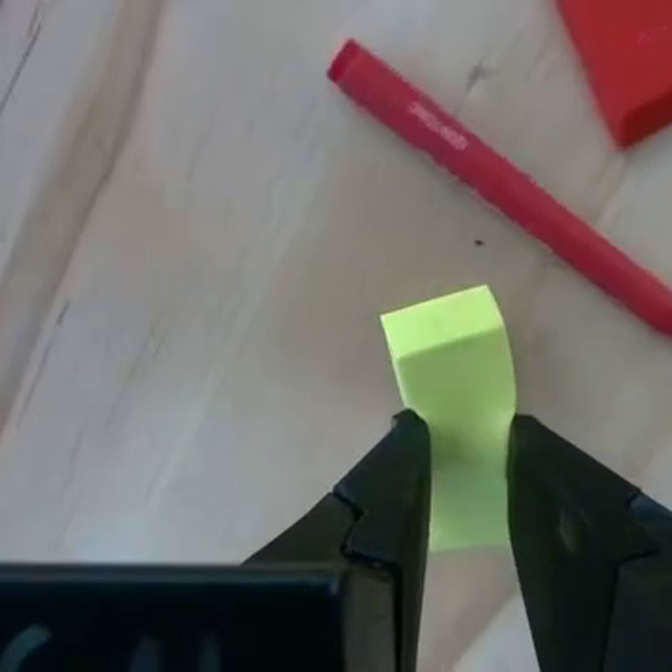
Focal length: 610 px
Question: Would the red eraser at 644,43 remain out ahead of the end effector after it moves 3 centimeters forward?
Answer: no

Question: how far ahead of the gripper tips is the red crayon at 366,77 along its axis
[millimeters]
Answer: 16 millimeters

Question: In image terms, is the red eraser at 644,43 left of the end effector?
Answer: no

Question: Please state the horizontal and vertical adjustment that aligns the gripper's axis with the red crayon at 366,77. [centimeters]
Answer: left: 1.9 centimeters, then up: 6.3 centimeters

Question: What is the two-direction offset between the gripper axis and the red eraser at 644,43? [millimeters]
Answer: right: 28 millimeters, then up: 68 millimeters

